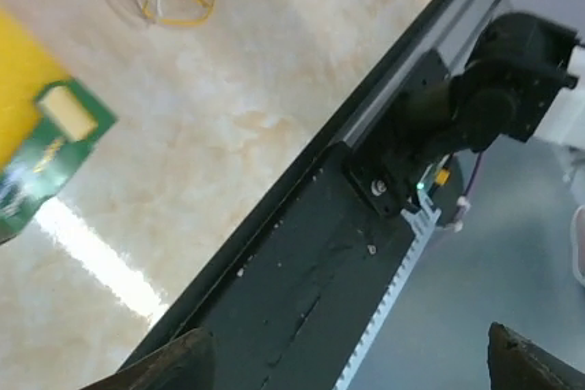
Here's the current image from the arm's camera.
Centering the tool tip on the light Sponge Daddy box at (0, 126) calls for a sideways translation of 13.3 centimeters left.
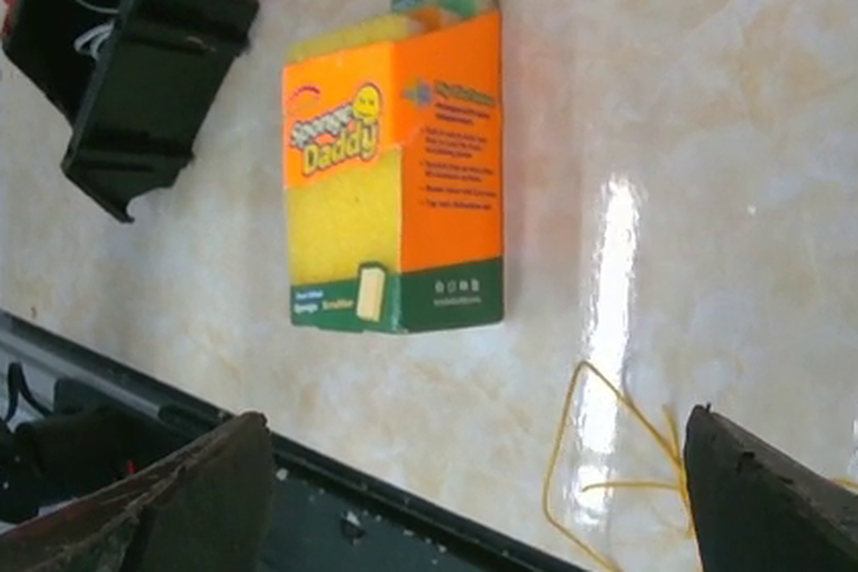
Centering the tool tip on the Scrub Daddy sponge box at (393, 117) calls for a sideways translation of 3.7 centimeters left.
